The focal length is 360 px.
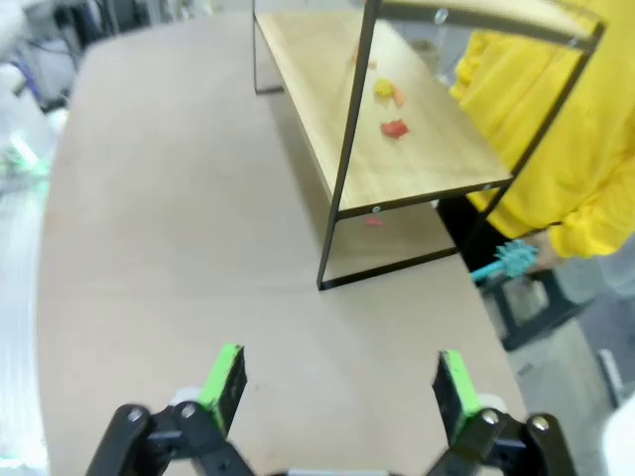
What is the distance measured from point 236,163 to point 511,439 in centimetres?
52.9

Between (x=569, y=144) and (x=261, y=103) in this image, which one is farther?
(x=261, y=103)

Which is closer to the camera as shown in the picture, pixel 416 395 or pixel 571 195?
pixel 416 395

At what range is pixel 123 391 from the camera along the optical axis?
37.8 centimetres

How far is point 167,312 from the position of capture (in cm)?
42.7

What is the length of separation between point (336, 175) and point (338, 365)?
213 millimetres

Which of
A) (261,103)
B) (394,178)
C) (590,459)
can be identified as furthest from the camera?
(590,459)

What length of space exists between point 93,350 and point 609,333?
1595mm

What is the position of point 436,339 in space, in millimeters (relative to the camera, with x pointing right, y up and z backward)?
(142, -103, -387)

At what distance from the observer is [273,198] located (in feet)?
1.652

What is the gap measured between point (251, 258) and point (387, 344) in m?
0.199

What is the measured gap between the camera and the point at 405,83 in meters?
0.370

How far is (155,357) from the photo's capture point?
1.307 ft

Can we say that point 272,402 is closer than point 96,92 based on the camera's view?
Yes

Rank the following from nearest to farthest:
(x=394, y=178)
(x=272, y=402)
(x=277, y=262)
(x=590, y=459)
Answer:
1. (x=394, y=178)
2. (x=272, y=402)
3. (x=277, y=262)
4. (x=590, y=459)

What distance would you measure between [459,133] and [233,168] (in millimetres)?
342

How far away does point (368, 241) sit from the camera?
457 mm

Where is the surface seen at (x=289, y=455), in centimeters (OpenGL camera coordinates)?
(-2.2, -21.5, -33.5)

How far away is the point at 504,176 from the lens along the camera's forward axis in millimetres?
297

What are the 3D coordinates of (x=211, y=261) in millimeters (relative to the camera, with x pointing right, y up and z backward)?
(-129, -16, -459)

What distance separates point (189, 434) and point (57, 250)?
1.836 feet

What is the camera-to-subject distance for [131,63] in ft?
2.514

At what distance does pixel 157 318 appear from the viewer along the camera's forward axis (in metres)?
0.424
